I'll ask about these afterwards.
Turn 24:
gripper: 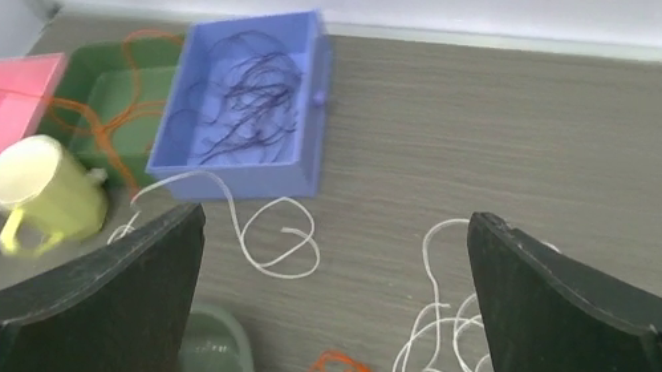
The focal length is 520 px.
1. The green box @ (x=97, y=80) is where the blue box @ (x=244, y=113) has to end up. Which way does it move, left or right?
Left.
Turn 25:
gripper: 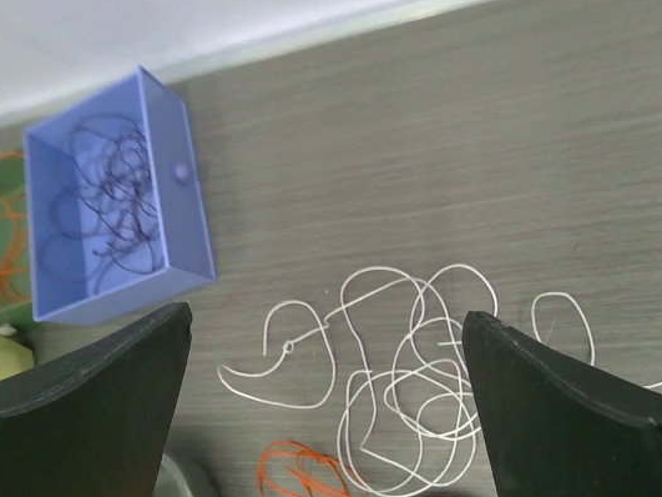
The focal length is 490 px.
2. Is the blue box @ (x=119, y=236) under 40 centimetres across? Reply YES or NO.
YES.
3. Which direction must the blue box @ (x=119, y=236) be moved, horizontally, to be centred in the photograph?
Right.
